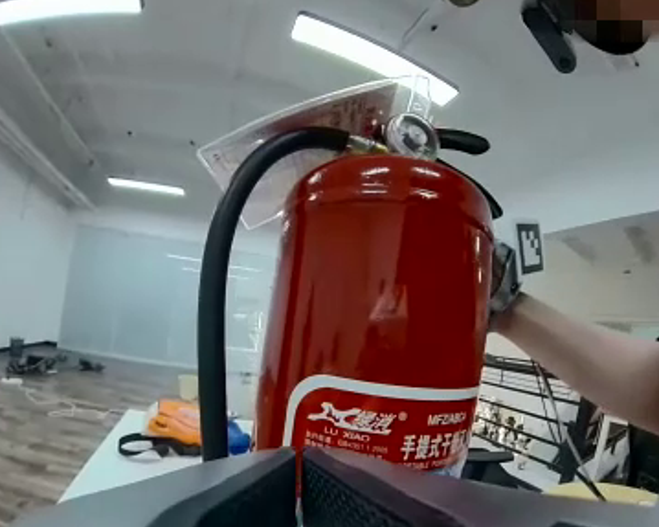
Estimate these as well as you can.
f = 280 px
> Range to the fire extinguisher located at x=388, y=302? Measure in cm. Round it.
about 11 centimetres
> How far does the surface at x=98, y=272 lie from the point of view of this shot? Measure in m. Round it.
about 3.99 metres
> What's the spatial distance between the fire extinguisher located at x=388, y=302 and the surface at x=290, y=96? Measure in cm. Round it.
about 384 centimetres
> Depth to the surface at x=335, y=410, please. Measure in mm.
about 99 millimetres
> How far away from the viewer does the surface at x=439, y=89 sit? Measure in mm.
about 1877 millimetres
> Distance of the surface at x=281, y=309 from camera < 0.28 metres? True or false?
true
